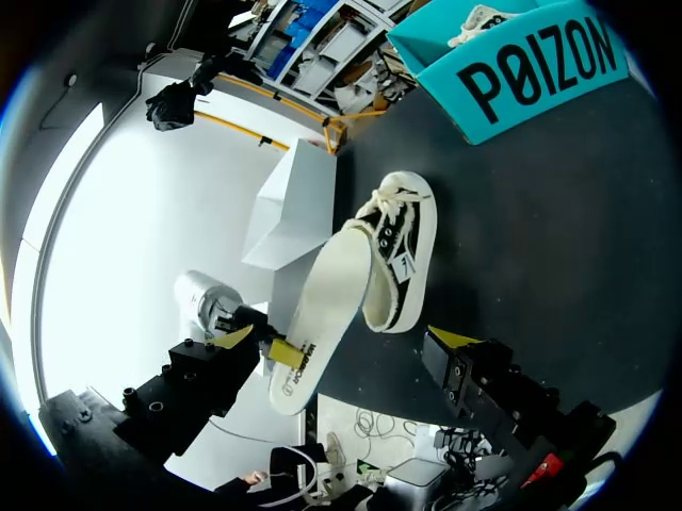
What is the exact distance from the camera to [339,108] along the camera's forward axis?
7.341 feet

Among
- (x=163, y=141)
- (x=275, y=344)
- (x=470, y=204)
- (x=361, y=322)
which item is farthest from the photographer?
(x=163, y=141)

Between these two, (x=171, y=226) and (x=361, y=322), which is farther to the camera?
(x=171, y=226)

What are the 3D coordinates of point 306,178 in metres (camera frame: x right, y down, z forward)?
(-0.090, -0.193, 0.562)

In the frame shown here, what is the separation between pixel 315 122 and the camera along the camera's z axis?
2.116 m

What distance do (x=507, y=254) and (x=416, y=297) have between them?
0.136 m

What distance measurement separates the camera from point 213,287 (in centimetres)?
33.6

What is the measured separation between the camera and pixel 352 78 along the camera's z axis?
1787mm

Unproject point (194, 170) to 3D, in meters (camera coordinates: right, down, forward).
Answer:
(-1.193, -0.663, 1.468)

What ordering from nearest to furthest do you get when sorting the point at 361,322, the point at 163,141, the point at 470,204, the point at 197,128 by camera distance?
1. the point at 470,204
2. the point at 361,322
3. the point at 163,141
4. the point at 197,128

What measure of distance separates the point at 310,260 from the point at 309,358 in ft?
1.350

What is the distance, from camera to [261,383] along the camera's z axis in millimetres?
1439

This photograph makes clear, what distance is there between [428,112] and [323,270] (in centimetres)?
39.4

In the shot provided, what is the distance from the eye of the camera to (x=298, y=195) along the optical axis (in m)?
0.533

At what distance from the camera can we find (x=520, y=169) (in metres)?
0.215

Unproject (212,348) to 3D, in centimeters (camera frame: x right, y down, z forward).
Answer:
(-5.2, 3.9, 7.4)

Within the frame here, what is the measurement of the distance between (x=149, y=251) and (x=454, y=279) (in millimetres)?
1760

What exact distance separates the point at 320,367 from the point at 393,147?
1.481ft

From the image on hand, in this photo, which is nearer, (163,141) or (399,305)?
(399,305)

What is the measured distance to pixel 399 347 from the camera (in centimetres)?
31.4

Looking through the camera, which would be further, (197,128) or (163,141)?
(197,128)

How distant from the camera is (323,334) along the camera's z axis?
23.0 cm

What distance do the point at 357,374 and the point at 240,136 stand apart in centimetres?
211.6
